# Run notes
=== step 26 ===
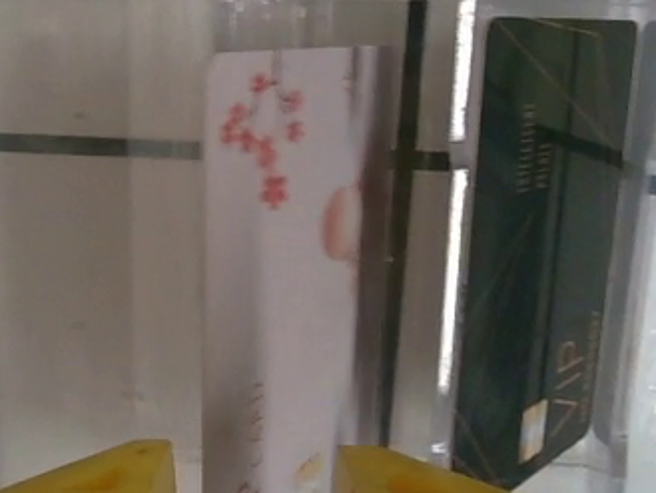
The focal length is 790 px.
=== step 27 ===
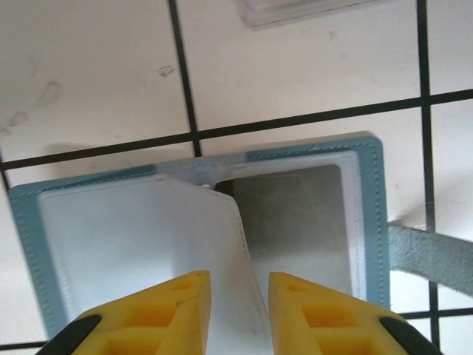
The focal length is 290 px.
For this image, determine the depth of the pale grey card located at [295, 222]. 12.7 cm.
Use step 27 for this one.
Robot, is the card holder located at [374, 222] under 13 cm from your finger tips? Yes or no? Yes.
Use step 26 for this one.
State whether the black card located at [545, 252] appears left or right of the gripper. Right.
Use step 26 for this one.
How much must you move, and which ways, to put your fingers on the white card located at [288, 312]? Right by 0.5 cm, up by 0.1 cm and forward by 3.3 cm.
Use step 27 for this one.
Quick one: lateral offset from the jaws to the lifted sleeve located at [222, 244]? Left by 0.7 cm.
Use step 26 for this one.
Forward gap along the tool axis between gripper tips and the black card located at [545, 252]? 4.8 cm.
